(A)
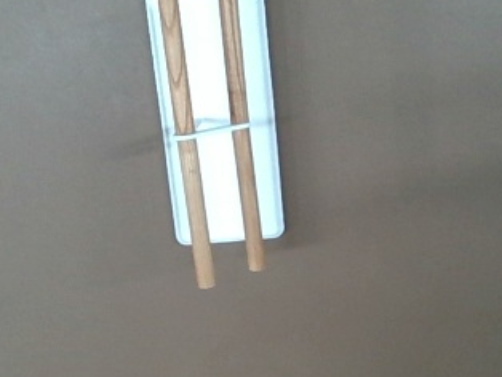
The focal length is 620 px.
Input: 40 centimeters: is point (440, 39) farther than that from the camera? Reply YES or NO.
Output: YES
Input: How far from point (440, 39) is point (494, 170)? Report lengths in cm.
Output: 13.3 centimeters
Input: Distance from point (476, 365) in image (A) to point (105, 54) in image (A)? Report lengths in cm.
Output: 47.9 centimeters
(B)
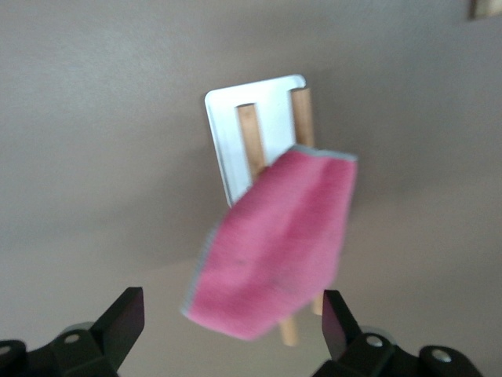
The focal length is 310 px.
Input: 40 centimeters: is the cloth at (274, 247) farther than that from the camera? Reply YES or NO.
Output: NO
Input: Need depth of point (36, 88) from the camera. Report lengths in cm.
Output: 30.0 centimeters
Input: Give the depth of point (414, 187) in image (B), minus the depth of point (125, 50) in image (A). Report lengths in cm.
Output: -17.8 centimeters
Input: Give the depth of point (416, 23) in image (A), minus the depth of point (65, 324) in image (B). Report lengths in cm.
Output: 13.7 centimeters
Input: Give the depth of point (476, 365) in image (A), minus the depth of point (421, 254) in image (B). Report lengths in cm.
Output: 18.7 centimeters
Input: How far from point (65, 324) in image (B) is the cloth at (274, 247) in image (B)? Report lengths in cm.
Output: 37.4 centimeters
